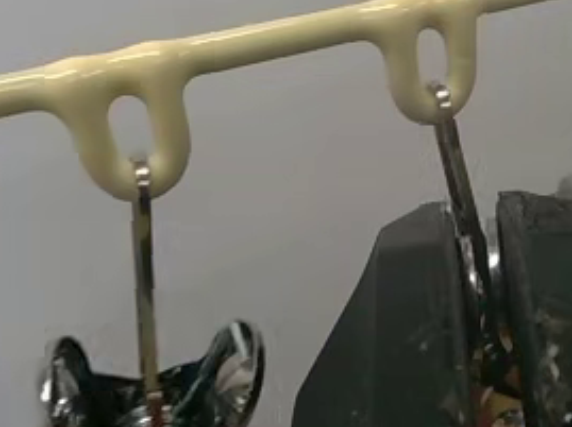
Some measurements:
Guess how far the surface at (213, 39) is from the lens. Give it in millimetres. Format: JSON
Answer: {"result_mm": 118}
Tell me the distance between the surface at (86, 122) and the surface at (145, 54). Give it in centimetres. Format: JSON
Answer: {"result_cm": 1.2}
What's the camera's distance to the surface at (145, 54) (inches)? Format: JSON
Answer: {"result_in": 4.5}
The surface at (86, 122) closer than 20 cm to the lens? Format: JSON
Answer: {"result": true}
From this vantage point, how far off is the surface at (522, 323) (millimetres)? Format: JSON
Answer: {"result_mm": 72}
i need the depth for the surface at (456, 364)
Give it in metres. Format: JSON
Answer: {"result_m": 0.071}
